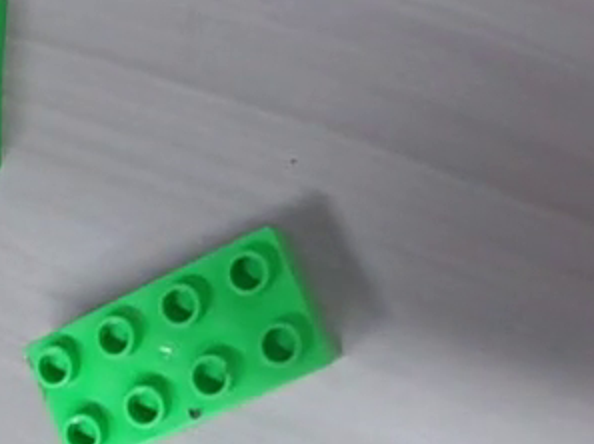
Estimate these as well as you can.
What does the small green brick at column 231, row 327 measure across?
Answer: About 3.1 cm
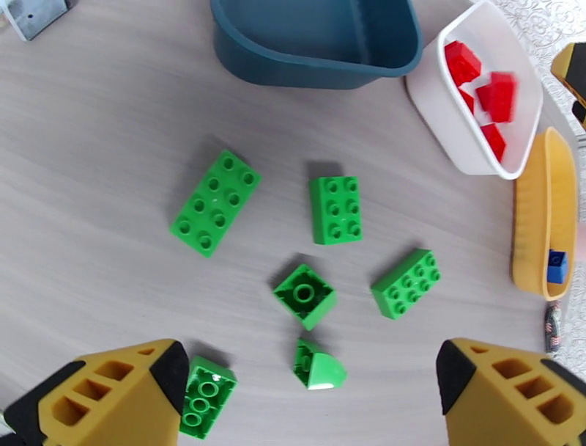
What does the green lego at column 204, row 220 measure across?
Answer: About 3.1 cm
